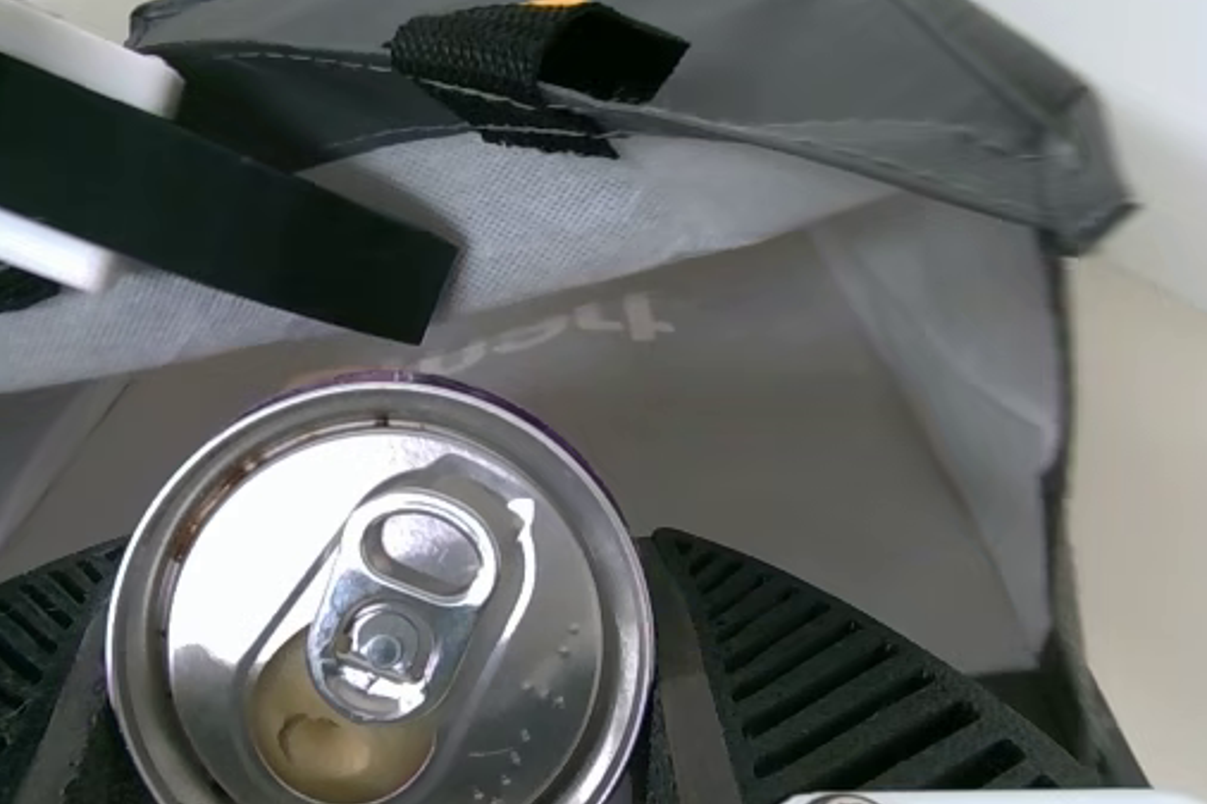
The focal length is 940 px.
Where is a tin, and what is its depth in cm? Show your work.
Pixel: (380, 623)
Edge pixels: (137, 761), (629, 534)
Size in the image = sqrt((629 - 137)^2 + (761 - 534)^2) = 542 px
Actual size ≈ 5.3 cm
Depth = focal length * actual size / size in the image = 940 * 5.3 / 542 = 9.2 cm
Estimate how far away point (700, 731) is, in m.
0.083
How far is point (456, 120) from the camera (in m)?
0.178
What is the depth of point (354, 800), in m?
0.093
